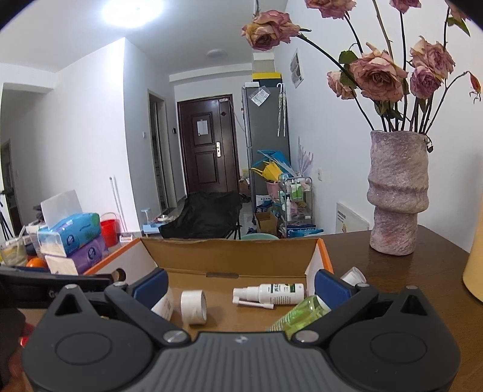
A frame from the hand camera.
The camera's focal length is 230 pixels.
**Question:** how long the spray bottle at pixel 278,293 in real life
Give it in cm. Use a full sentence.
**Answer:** End to end, the spray bottle at pixel 278,293 spans about 9.9 cm.

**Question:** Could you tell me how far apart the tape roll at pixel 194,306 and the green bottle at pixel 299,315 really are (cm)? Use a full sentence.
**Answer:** The distance of the tape roll at pixel 194,306 from the green bottle at pixel 299,315 is about 12.8 cm.

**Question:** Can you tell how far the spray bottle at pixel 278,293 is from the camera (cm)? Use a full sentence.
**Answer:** From the viewpoint of this photo, the spray bottle at pixel 278,293 is 28.4 cm away.

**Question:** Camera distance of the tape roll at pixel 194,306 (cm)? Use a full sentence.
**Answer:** Measured from the camera, the tape roll at pixel 194,306 is 25.0 cm away.

